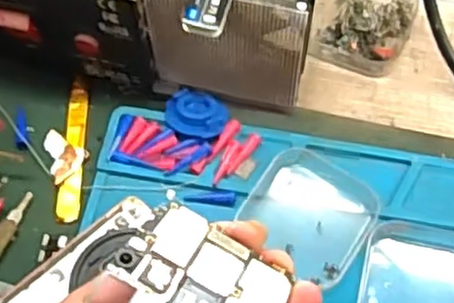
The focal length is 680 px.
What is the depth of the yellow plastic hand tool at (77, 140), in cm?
37.6
